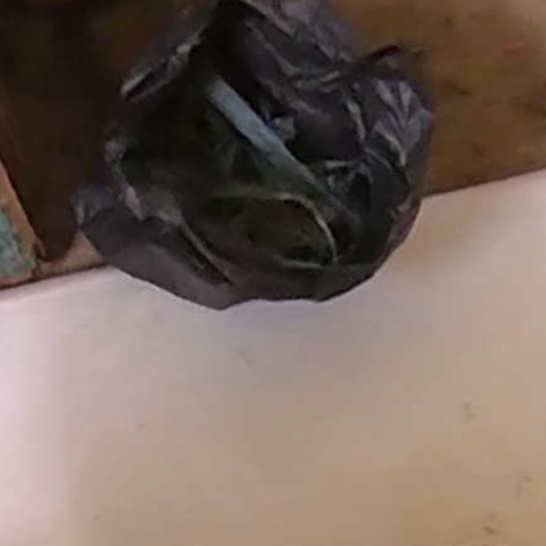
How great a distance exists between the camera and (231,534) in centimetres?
47.8

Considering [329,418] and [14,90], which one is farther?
[14,90]

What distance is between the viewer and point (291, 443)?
19.36 inches

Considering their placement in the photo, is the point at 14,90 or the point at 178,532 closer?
the point at 178,532

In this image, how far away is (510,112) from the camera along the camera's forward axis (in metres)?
0.601

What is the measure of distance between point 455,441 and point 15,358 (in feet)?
0.890

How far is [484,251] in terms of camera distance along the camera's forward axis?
53.4cm

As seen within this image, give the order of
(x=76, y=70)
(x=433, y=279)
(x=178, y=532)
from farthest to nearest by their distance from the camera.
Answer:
(x=76, y=70), (x=433, y=279), (x=178, y=532)

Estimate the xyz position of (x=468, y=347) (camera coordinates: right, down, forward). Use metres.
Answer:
(0.122, 0.046, 0.513)

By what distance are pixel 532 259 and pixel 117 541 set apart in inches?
12.28

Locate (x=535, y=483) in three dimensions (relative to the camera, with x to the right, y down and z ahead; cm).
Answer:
(15.8, 12.6, 48.8)

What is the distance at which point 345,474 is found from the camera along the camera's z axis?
0.487 metres

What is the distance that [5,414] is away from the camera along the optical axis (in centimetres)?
49.4

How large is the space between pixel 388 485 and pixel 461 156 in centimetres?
24.8

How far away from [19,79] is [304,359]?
0.274 metres

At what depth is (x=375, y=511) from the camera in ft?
1.579

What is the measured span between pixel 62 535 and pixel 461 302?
27.8 cm

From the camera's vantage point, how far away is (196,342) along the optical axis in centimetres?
50.9

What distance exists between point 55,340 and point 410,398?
219mm

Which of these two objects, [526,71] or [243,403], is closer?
[243,403]

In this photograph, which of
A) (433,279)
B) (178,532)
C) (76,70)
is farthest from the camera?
(76,70)

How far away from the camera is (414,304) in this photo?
1.699 ft

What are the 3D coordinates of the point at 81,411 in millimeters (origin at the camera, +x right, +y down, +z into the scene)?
(-114, 83, 493)
